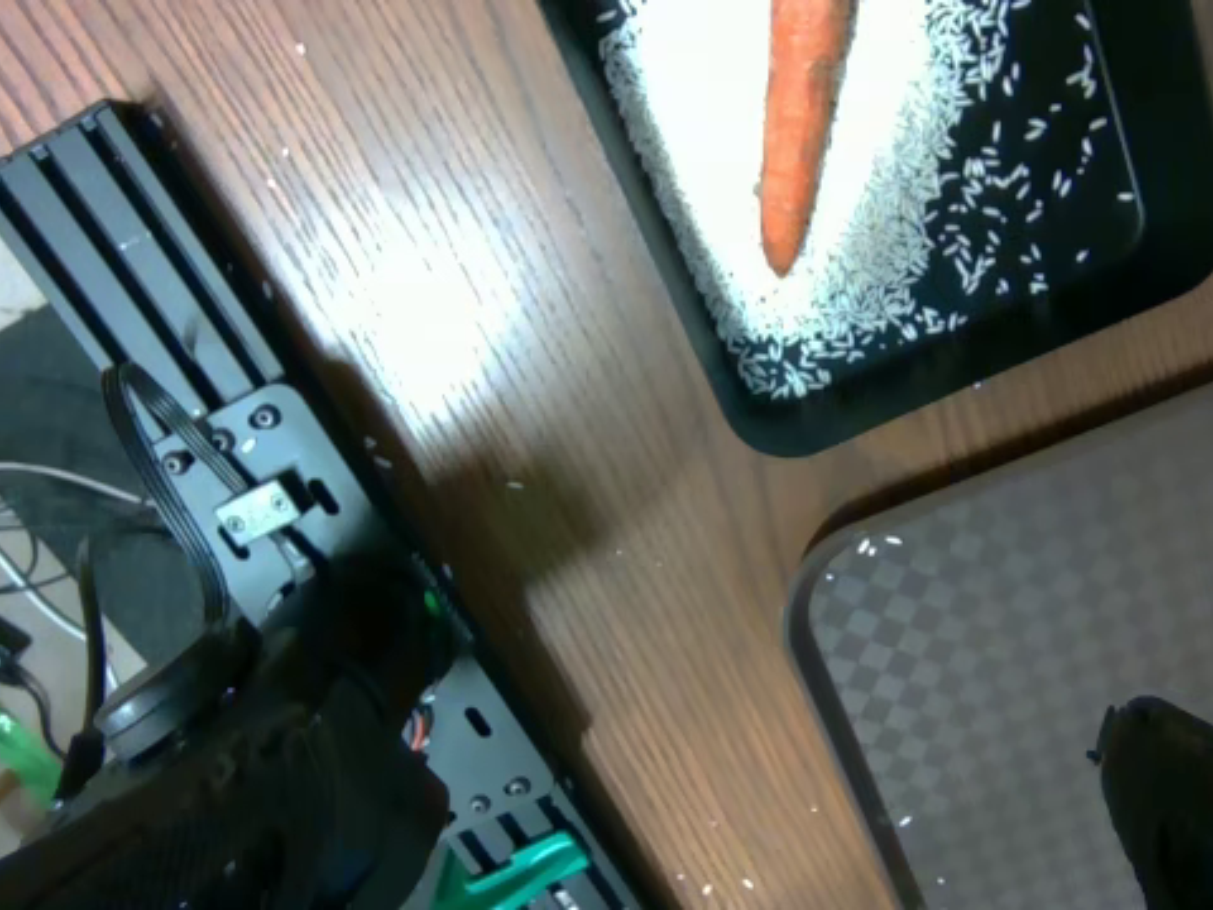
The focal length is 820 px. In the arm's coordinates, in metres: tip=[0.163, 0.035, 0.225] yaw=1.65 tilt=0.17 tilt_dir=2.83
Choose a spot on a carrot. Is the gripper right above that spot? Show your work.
Carrot: at (799, 66)
Going straight down, the gripper lands at: (673, 361)
Offset right in the image ≈ 0.041 m
Offset up in the image ≈ 0.103 m
Image right, in the arm's axes = (cos(yaw), sin(yaw)) = (cos(1.65), sin(1.65)) = (-0.079, 0.997)
Image up, in the arm's axes = (-sin(yaw), cos(yaw)) = (-0.997, -0.079)
Move = offset right · image right + offset up · image up = 0.041 · (-0.079, 0.997) + 0.103 · (-0.997, -0.079) = (-0.106, 0.033) m
Target = tip + move = (0.163, 0.035) + (-0.106, 0.033) = (0.057, 0.068) m
Length of the move = √((-0.106)² + 0.033²) = 0.111 m
Lined up (within 0.02 m)? 0.111 ≥ 0.02, so no
